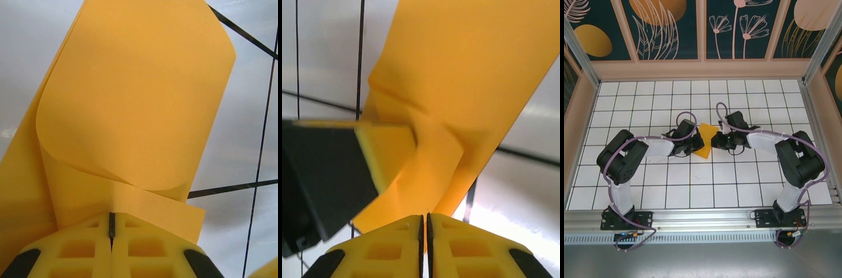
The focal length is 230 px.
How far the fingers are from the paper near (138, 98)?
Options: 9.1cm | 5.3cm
5.3cm
